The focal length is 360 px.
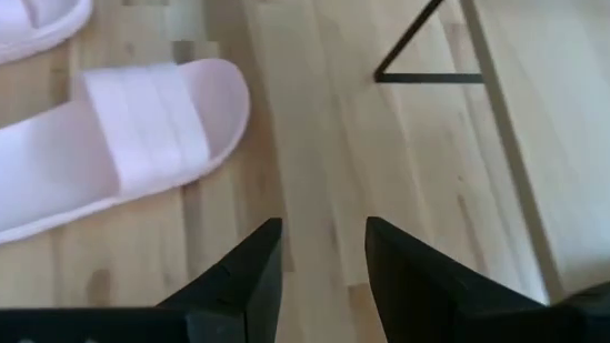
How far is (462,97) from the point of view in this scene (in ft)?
1.336

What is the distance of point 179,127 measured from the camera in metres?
0.266

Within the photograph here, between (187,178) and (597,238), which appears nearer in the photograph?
(597,238)

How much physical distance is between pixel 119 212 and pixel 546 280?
29.7 centimetres

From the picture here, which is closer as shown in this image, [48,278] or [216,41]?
[48,278]

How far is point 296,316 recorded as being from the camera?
0.974ft

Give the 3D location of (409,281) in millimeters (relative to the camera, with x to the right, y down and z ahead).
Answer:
(22, 23, 76)

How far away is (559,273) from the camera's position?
0.648ft

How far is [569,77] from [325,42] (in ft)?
0.725

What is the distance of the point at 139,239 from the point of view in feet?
0.928

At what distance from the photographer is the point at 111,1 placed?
1.095 ft

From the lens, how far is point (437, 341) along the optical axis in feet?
0.215

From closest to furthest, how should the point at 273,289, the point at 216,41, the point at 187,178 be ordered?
the point at 273,289, the point at 187,178, the point at 216,41

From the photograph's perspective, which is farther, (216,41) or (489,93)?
(216,41)

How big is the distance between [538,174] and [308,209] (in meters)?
0.177

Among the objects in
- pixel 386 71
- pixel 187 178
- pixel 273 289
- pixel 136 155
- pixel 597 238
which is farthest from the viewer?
pixel 386 71

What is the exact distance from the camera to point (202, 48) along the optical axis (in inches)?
13.53

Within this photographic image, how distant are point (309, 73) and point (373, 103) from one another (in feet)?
0.241

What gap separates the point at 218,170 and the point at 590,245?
26.5 cm

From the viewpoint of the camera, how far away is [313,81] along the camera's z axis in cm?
36.4

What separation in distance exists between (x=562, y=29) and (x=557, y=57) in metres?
0.027

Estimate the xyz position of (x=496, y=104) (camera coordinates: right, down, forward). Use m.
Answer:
(0.121, -0.042, 0.230)

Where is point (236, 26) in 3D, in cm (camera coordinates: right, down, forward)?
(-7.0, -14.7, 36.0)
